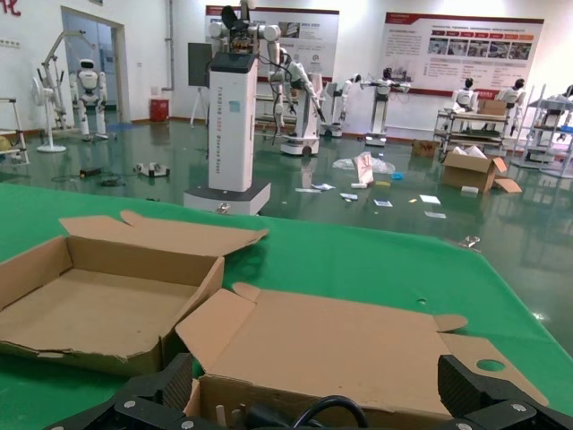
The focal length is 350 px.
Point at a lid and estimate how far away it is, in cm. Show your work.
Position in the image: (358, 340)
Endpoints: (177, 327), (526, 379)
Size in pixels = sqrt((526 - 177)^2 + (379 - 327)^2) = 353 px
Actual size: about 36.4 cm
Distance from the camera = focal length * actual size / size in pixels = 350 * 36.4 / 353 = 36.1 cm
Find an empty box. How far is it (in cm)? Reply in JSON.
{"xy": [99, 305], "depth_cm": 44.9}
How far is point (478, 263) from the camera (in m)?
0.648
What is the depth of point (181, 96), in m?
7.128
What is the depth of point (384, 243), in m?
0.707
